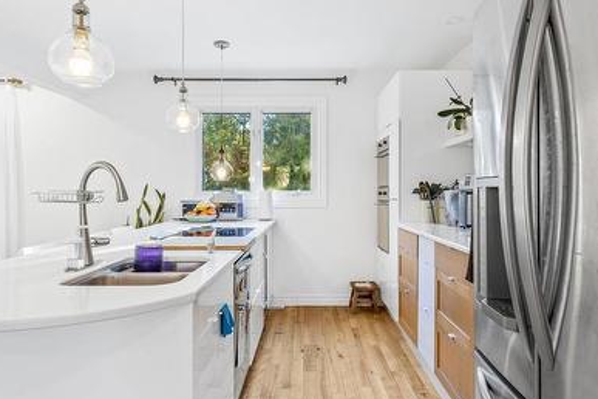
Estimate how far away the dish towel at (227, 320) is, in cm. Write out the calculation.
Edges: (226, 303), (227, 336)
Actual span ~ 13.3 cm
Span in pixels = sqrt((227 - 226)**2 + (336 - 303)**2) = 33 px
Focal length ~ 450 px
Distance from the camera = focal length * actual span / span in pixels = 450 * 13.3 / 33 = 181.4 cm
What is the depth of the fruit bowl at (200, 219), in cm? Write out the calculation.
Edges: (183, 218), (217, 220)
Actual span ~ 30.2 cm
Span in pixels = sqrt((217 - 183)**2 + (220 - 218)**2) = 34 px
Distance from the camera = focal length * actual span / span in pixels = 450 * 30.2 / 34 = 399.7 cm
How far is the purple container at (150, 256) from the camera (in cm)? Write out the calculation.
Edges: (133, 258), (163, 258)
Actual span ~ 12.2 cm
Span in pixels = 163 - 133 = 30 px
Distance from the camera = focal length * actual span / span in pixels = 450 * 12.2 / 30 = 183.0 cm
